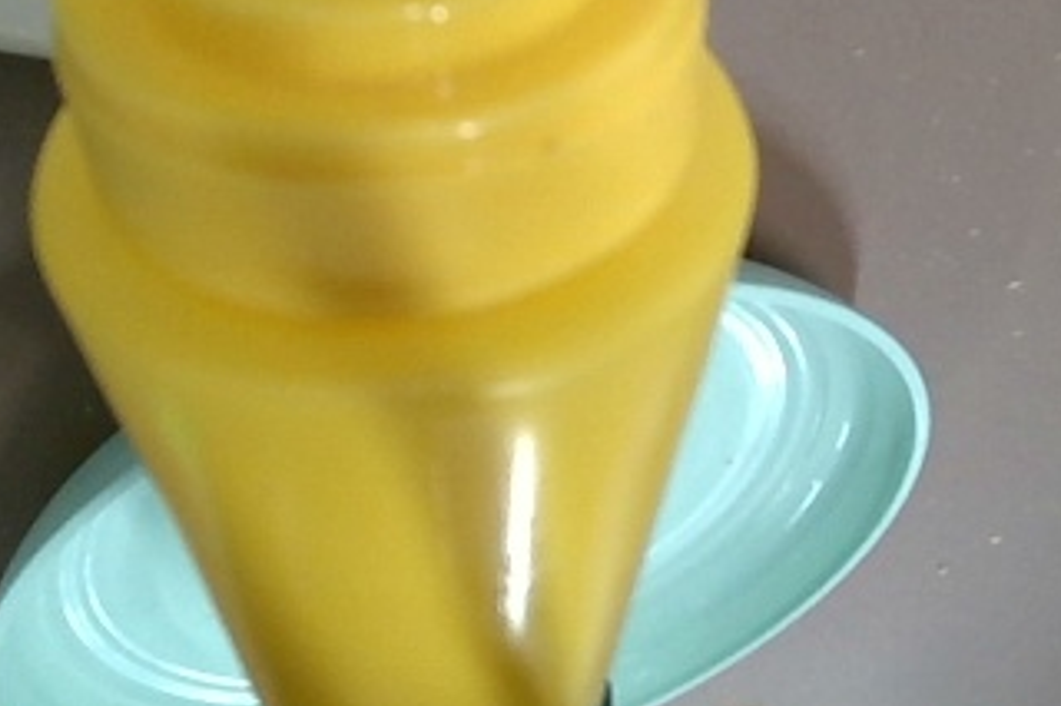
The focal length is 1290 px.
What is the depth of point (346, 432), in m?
0.065
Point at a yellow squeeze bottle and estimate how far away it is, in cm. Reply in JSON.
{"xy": [399, 170], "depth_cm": 6.1}
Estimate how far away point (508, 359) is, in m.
0.064
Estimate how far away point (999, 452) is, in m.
0.367
